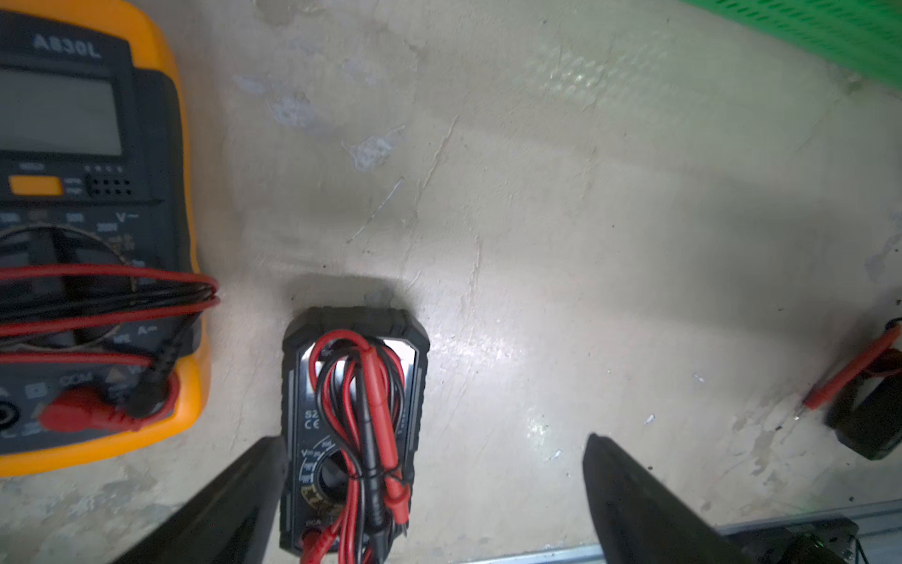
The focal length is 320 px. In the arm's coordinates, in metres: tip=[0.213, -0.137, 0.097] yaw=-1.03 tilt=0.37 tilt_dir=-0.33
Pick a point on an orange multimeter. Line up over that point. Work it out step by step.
Orange multimeter: pixel (87, 245)
Where the gripper would land: (404, 365)
Error right in the picture ~ -0.102 m
Error up in the picture ~ 0.056 m
Picture right, in the arm's axes = (cos(yaw), sin(yaw)) = (cos(-1.03), sin(-1.03)) = (0.515, -0.857)
Picture up, in the arm's axes = (-sin(yaw), cos(yaw)) = (0.857, 0.515)
Move = error right * picture right + error up * picture up = -0.102 * (0.515, -0.857) + 0.056 * (0.857, 0.515) = (-0.005, 0.116) m
Target = tip + move = (0.213, -0.137) + (-0.005, 0.116) = (0.208, -0.021) m
Distance to move = sqrt((-0.005)**2 + 0.116**2) = 0.116 m
Lined up before moving (within 0.02 m)? 0.116 >= 0.02, so no
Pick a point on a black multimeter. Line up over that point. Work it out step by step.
Black multimeter: pixel (297, 415)
Where the gripper would land: (404, 365)
Error right in the picture ~ -0.047 m
Error up in the picture ~ -0.018 m
Picture right, in the arm's axes = (cos(yaw), sin(yaw)) = (cos(-1.03), sin(-1.03)) = (0.515, -0.857)
Picture up, in the arm's axes = (-sin(yaw), cos(yaw)) = (0.857, 0.515)
Move = error right * picture right + error up * picture up = -0.047 * (0.515, -0.857) + (-0.018) * (0.857, 0.515) = (-0.040, 0.031) m
Target = tip + move = (0.213, -0.137) + (-0.040, 0.031) = (0.173, -0.106) m
Distance to move = sqrt((-0.040)**2 + 0.031**2) = 0.051 m
Lined up before moving (within 0.02 m)? 0.051 >= 0.02, so no
